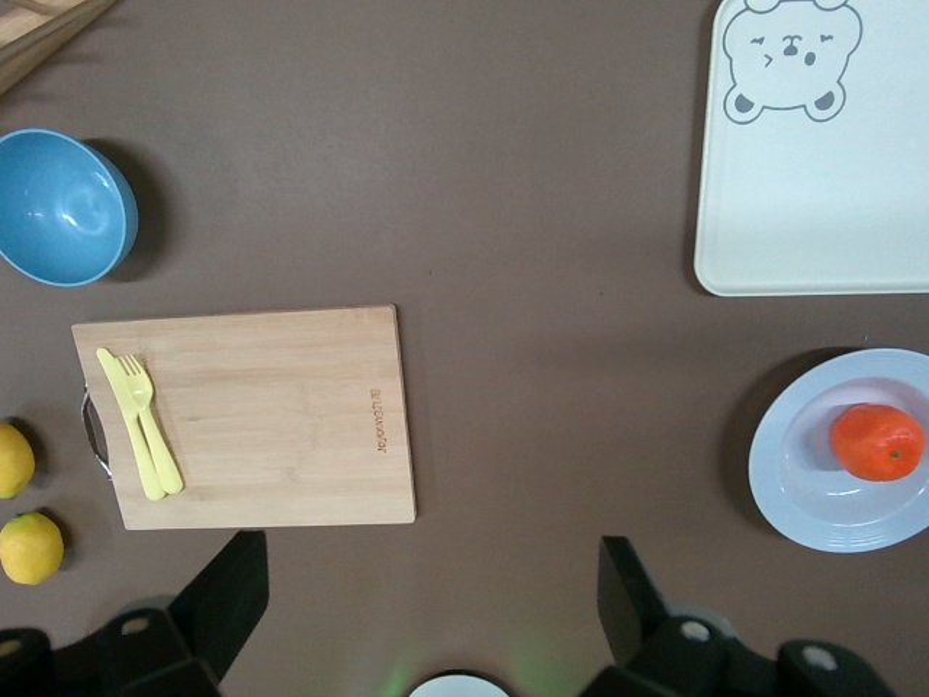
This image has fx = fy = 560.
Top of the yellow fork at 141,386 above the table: 2.1 cm
